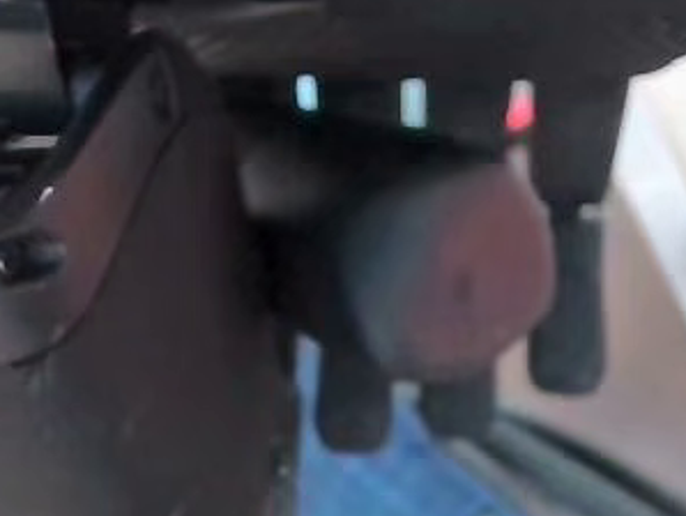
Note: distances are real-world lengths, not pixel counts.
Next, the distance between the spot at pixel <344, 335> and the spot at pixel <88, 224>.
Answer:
Roughly 36mm
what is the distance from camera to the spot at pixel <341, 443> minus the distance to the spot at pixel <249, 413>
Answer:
Roughly 45mm
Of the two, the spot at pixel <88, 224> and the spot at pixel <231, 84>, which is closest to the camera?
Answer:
The spot at pixel <88, 224>
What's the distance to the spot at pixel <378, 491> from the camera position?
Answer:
Roughly 290mm
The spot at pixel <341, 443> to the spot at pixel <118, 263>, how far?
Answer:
Roughly 75mm
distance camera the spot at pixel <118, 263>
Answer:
Roughly 61mm
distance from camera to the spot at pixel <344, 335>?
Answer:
Roughly 85mm
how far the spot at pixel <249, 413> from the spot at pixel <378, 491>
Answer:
Roughly 226mm
